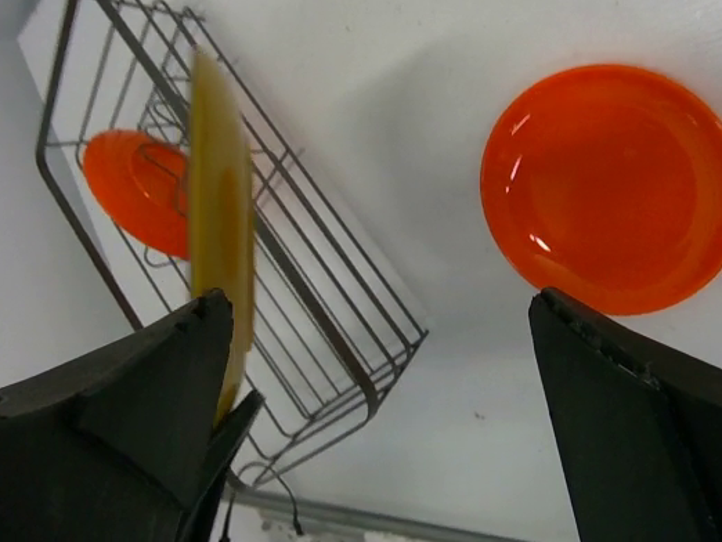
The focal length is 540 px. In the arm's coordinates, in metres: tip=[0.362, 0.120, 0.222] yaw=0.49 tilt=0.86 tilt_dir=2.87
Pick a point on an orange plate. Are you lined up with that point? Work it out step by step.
Orange plate: pixel (614, 190)
Going straight down, the gripper lands at: (619, 172)
Error right in the picture ≈ -0.001 m
Error up in the picture ≈ -0.011 m
Picture right, in the arm's axes = (cos(yaw), sin(yaw)) = (cos(0.49), sin(0.49)) = (0.882, 0.471)
Picture up, in the arm's axes = (-sin(yaw), cos(yaw)) = (-0.471, 0.882)
Move = error right * picture right + error up * picture up = -0.001 * (0.882, 0.471) + (-0.011) * (-0.471, 0.882) = (0.004, -0.010) m
New position = tip + move = (0.362, 0.120) + (0.004, -0.010) = (0.366, 0.110) m
Distance to move = sqrt(0.004^2 + (-0.010)^2) = 0.011 m
Lined up (within 0.02 m)? 0.011 < 0.02, so yes
